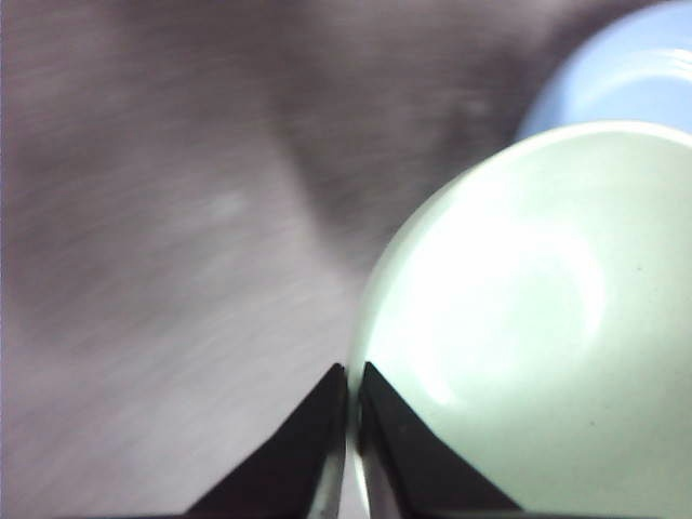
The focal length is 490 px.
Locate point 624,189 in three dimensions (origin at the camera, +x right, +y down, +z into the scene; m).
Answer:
(0.071, -0.018, 0.129)

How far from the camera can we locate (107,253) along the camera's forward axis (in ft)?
0.70

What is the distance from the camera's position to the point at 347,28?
0.728ft

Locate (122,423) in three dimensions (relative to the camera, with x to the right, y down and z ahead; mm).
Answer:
(-106, 75, 225)

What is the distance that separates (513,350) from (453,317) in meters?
0.03

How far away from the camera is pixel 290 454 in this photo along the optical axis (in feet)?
0.27

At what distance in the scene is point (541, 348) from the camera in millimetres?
158

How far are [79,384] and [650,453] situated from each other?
22.4cm

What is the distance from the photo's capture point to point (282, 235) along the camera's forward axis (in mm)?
228

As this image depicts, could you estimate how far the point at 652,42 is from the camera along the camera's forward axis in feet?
0.78

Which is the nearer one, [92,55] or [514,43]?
[92,55]

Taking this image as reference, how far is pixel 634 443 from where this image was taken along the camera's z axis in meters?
0.15

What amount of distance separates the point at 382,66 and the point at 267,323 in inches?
5.17

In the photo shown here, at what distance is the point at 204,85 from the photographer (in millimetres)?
213

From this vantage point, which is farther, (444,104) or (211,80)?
(444,104)

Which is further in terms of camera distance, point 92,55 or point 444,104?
point 444,104

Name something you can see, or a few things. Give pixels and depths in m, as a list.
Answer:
- green bowl (530,324): 0.155 m
- blue plate (627,76): 0.246 m

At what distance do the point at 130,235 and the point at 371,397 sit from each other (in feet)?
0.51
